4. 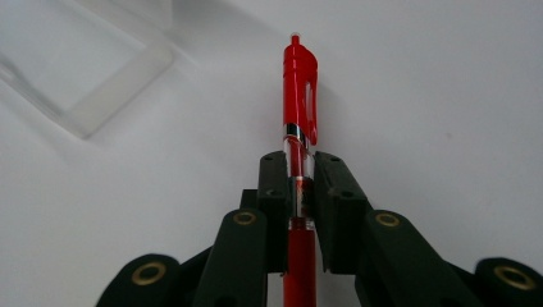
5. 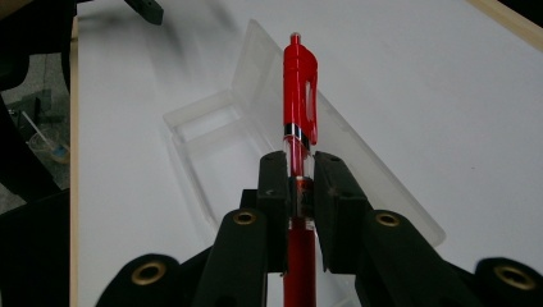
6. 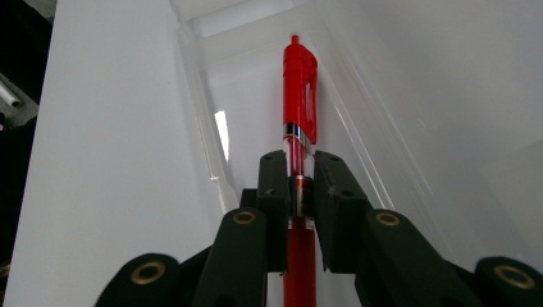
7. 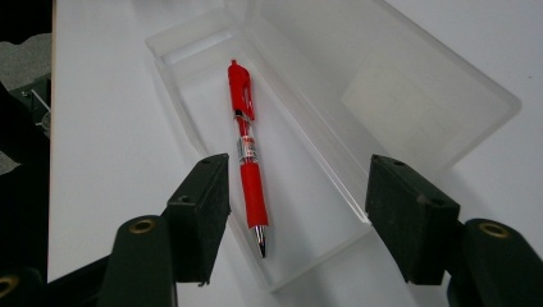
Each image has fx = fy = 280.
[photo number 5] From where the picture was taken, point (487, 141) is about twenty-five centimetres away.
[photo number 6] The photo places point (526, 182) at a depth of eleven centimetres.
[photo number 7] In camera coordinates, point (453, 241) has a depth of seven centimetres.
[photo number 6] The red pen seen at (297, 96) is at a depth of ten centimetres.
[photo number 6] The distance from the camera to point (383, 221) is seven centimetres.
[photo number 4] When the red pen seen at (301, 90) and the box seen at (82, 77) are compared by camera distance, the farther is the box.
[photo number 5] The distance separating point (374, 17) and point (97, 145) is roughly thirty-six centimetres.
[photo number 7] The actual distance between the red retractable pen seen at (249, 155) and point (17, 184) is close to thirty-three centimetres.
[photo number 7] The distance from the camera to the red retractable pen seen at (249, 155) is seventeen centimetres.
